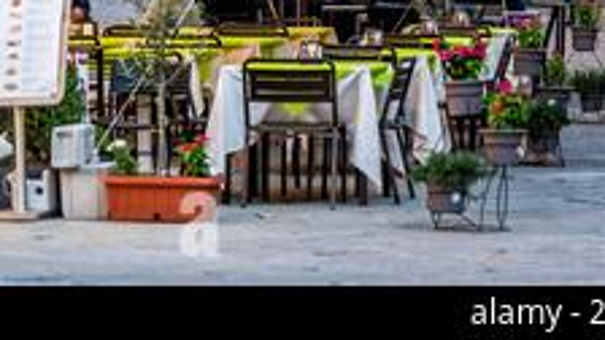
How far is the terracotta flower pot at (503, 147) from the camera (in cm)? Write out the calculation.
Endpoints: (480, 147), (525, 147)
True size ≈ 25.2 cm
Size in pixels = 525 − 480 = 45 px
Focal length ≈ 3400 px
Distance = focal length × true size / size in pixels = 3400 × 25.2 / 45 = 1904.0 cm
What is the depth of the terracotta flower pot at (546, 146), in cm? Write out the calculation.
Endpoints: (525, 149), (562, 149)
True size ≈ 23.8 cm
Size in pixels = 562 − 525 = 37 px
Distance = focal length × true size / size in pixels = 3400 × 23.8 / 37 = 2187.0 cm
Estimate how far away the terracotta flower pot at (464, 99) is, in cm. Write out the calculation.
Endpoints: (444, 99), (485, 99)
True size ≈ 25.9 cm
Size in pixels = 485 − 444 = 41 px
Distance = focal length × true size / size in pixels = 3400 × 25.9 / 41 = 2147.8 cm
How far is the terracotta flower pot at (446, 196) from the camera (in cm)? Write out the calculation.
Endpoints: (425, 196), (467, 196)
True size ≈ 21.7 cm
Size in pixels = 467 − 425 = 42 px
Distance = focal length × true size / size in pixels = 3400 × 21.7 / 42 = 1756.7 cm
